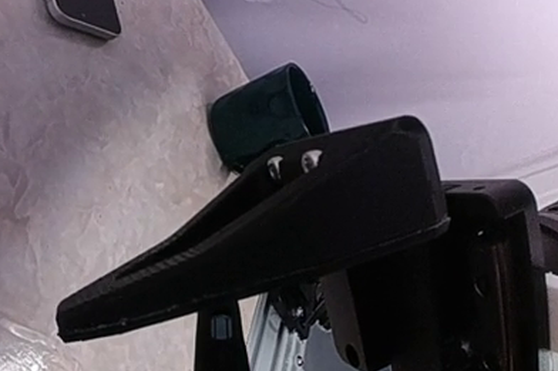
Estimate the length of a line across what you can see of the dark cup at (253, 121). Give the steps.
Actual size ≈ 10.7 cm
Opposite edges: (213, 140), (315, 94)
Size in pixels = √((315 - 213)² + (140 - 94)²) = 112 px
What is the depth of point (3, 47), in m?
0.263
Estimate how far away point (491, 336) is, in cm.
10.3
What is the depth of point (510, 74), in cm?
55.0
